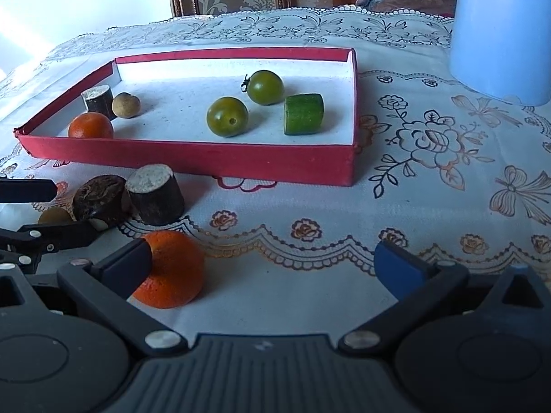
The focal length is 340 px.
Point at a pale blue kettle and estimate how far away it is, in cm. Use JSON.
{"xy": [511, 38], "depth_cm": 27.5}
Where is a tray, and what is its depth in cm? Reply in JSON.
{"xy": [177, 84], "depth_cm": 39.0}
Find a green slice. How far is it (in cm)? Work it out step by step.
Position in the image: (304, 108)
Opposite edges: (303, 94), (303, 134)
Span in pixels = 134 - 94 = 40 px
Physical span ~ 3.1 cm
Distance from the camera = focal length * physical span / span in pixels = 340 * 3.1 / 40 = 26.4 cm
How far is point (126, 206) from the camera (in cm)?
21.6
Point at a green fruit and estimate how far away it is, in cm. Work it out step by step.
Position in the image: (225, 114)
Opposite edges: (206, 116), (248, 116)
Span in pixels = 248 - 206 = 42 px
Physical span ~ 3.3 cm
Distance from the camera = focal length * physical span / span in pixels = 340 * 3.3 / 42 = 26.7 cm
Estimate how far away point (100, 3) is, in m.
0.851
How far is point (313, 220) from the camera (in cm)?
20.3
